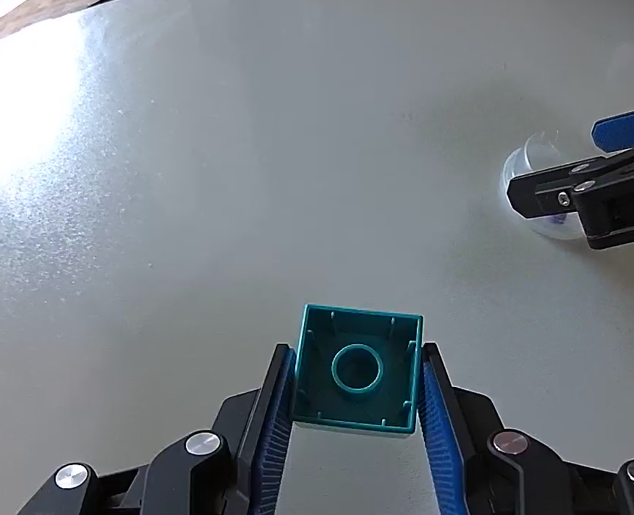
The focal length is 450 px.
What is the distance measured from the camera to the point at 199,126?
0.808 feet

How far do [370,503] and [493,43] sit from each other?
31.1cm

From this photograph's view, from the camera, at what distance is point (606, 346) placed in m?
0.172

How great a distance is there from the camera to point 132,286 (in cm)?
19.6

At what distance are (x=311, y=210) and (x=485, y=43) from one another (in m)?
0.202

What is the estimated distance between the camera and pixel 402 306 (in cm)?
18.8

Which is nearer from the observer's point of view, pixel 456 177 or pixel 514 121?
pixel 456 177

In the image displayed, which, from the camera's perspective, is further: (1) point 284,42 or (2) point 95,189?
(1) point 284,42

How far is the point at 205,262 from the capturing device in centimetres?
20.1

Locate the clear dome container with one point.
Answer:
[529, 166]

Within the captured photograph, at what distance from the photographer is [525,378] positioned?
16.8 centimetres

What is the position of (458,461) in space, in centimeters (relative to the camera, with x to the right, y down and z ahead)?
(2.5, 3.8, 7.3)

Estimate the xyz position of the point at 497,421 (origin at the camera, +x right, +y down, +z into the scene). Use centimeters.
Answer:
(3.9, 3.6, 8.7)

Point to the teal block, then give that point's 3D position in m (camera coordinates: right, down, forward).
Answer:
(357,380), at (0.010, 0.032, 0.113)

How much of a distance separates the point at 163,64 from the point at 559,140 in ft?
0.884

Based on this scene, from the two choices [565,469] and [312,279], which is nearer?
[565,469]

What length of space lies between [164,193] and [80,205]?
0.052m

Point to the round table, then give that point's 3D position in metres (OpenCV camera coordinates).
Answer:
[207, 195], at (-0.056, -0.031, 0.220)

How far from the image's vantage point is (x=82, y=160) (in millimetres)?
238

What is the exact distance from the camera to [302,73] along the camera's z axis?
0.268 meters
